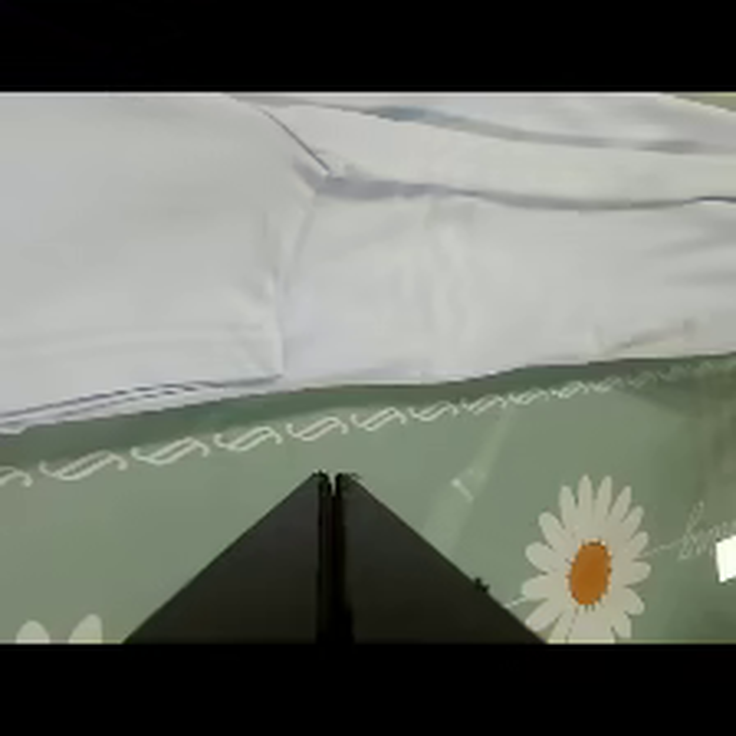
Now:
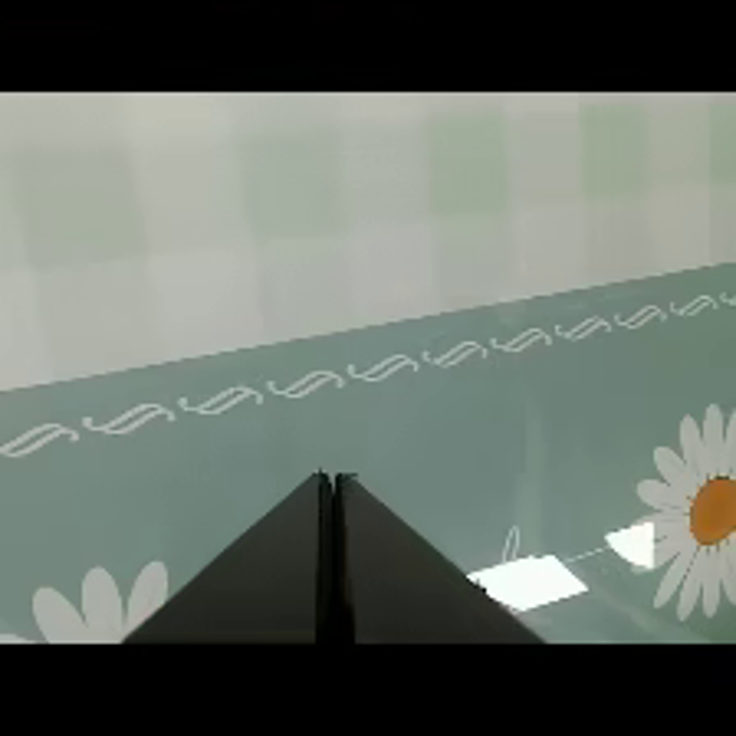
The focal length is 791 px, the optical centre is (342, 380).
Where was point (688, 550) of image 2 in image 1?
[570, 609]
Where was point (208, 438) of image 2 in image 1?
[158, 486]
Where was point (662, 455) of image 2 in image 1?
[545, 520]
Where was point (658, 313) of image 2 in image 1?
[543, 394]
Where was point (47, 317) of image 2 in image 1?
[17, 358]
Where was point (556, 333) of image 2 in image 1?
[462, 405]
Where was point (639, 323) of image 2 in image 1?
[527, 400]
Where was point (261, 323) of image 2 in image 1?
[212, 379]
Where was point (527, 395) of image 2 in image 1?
[437, 461]
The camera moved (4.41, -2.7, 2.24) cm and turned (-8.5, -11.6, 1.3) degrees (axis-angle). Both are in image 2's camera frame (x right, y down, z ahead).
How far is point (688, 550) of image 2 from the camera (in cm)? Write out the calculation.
Same point in image 1: (570, 609)
Lens distortion: small
Corrected for the turn = (570, 609) rotated by (8.5, 11.6, -1.3) degrees = (750, 492)
Parallax in x = 750 - 688 = 62 px
Pixels from centre = 750 - 342 = 408 px
Depth = (focal length * move right - pixels from centre * move ahead) / parallax = (791 * 4.41 - 408 * 2.24) / 62 = (3488.31 - 913.92) / 62 = 2574.39 / 62 = 41.5 cm
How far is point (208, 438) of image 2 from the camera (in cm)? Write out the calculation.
Same point in image 1: (158, 486)
Lens distortion: small
Corrected for the turn = (158, 486) rotated by (8.5, 11.6, -1.3) degrees = (324, 369)
Parallax in x = 324 - 208 = 116 px
Pixels from centre = 324 - 342 = -18 px
Depth = (focal length * move right - pixels from centre * move ahead) / parallax = (791 * 4.41 - (-18) * 2.24) / 116 = (3488.31 - (-40.32)) / 116 = 3528.63 / 116 = 30.4 cm
